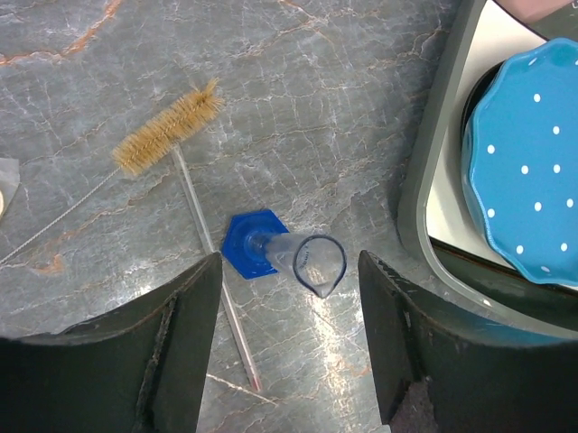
(1) How far does pixel <184, 194> sit from pixel <383, 163> in millimeters? A rough figure will do.
Solution: 172
(2) Between pixel <71, 331> and pixel <517, 119>, which is at greater depth?
Solution: pixel <517, 119>
(3) Okay, pixel <383, 163> versus pixel <184, 194>: which one's closer to the camera?
Solution: pixel <184, 194>
(4) depth from camera for pixel <341, 409>
Give it in millimeters. A rough figure will do.
Solution: 298
